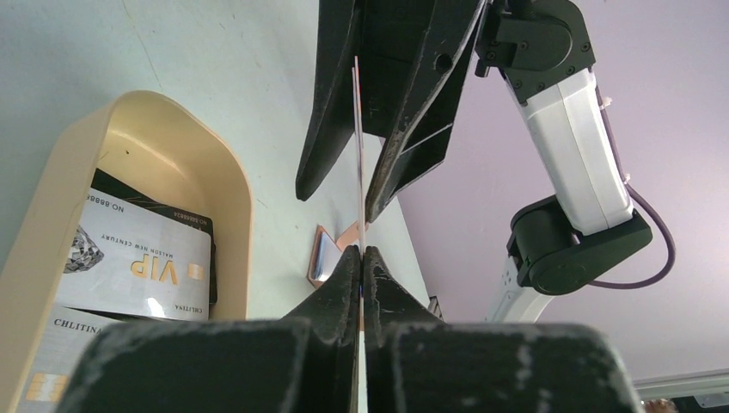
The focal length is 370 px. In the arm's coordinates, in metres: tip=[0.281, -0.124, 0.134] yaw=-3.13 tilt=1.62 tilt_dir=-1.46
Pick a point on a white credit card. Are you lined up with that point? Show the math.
White credit card: pixel (137, 264)
Where the gripper would land if lowered straight down: (164, 313)
Gap right in the picture ≈ -0.024 m
Gap up in the picture ≈ 0.013 m
Picture right, in the arm's axes = (cos(yaw), sin(yaw)) = (cos(-3.13), sin(-3.13)) = (-1.000, -0.012)
Picture up, in the arm's axes = (-sin(yaw), cos(yaw)) = (0.012, -1.000)
Move = gap right × picture right + gap up × picture up = -0.024 × (-1.000, -0.012) + 0.013 × (0.012, -1.000) = (0.024, -0.013) m
Goal = tip + move = (0.281, -0.124) + (0.024, -0.013) = (0.305, -0.137) m
Length of the move = √(0.024² + (-0.013)²) = 0.027 m
Lined up (within 0.02 m)? 0.027 ≥ 0.02, so no
